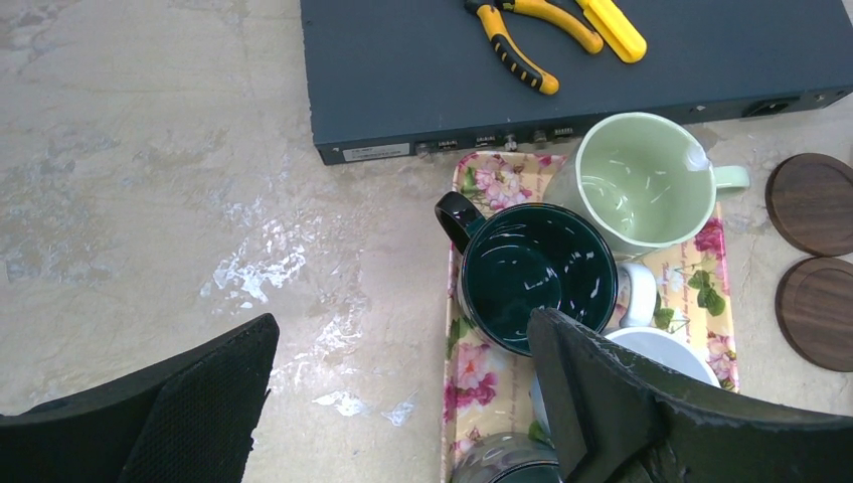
<question>Suppose the image is cut in two down the middle and only the right piece is saved. Is the dark brown coaster located at (810, 183) in the saved piece?</question>
<answer>yes</answer>
<question>Swiping the dark teal cup away from the gripper: right or left, from the camera's view?</question>
<answer>right</answer>
<question>In the camera's view, would moving the gripper a little to the left bring it sideways nearer to the dark teal cup?</question>
<answer>no</answer>
